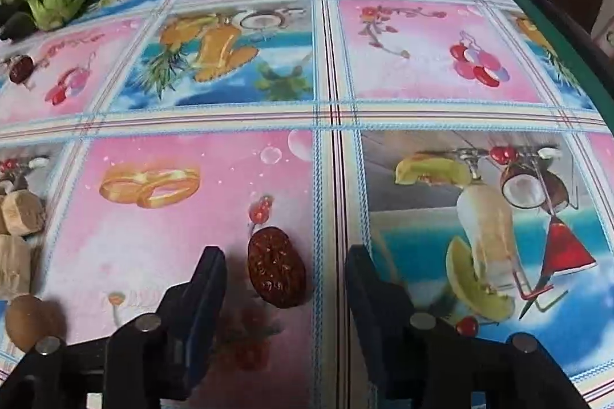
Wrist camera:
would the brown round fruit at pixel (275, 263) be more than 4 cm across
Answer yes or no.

No

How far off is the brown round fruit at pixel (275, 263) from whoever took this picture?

Around 11.6 cm

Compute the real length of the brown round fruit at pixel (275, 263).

Around 3.0 cm

